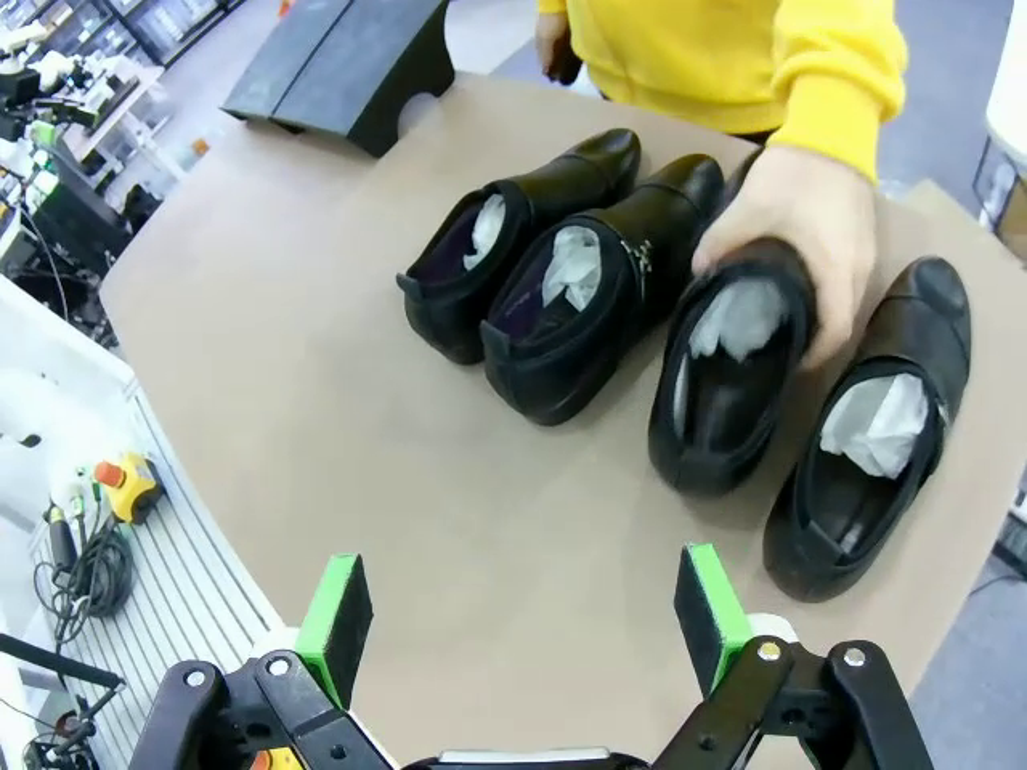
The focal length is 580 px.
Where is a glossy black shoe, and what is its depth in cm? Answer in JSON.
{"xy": [543, 340], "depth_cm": 36.6}
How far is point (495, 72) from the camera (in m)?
2.33
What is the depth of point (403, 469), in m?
0.46
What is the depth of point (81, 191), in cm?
226.3
